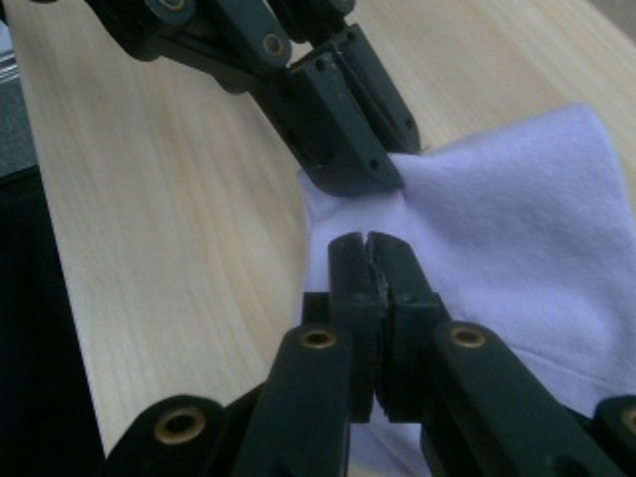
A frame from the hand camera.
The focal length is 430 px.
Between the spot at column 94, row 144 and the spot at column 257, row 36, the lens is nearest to the spot at column 257, row 36.
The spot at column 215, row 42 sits 0.092 meters from the camera.
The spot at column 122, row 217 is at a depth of 0.151 meters.
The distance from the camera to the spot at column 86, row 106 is 0.172 meters.
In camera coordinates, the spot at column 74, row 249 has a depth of 0.147 meters.
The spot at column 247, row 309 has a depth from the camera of 0.135 meters.
